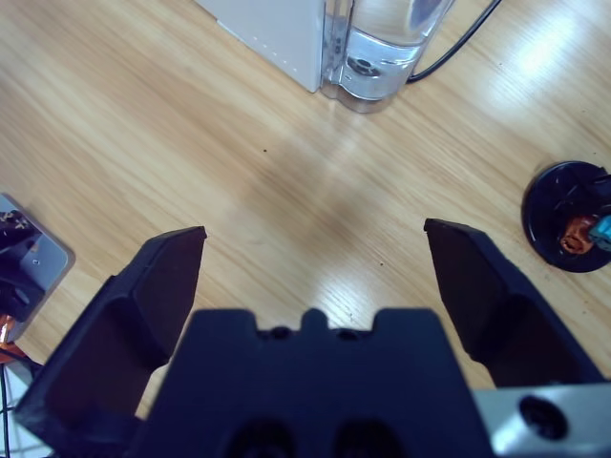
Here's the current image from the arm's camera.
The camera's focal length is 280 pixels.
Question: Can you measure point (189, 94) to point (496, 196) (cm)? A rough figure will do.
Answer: 32 cm

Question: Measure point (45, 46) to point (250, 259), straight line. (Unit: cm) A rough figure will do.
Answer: 31 cm

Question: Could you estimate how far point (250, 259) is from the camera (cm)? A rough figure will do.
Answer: 28 cm

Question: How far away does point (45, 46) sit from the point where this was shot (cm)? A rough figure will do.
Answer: 28 cm

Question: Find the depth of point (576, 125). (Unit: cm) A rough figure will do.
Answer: 29 cm

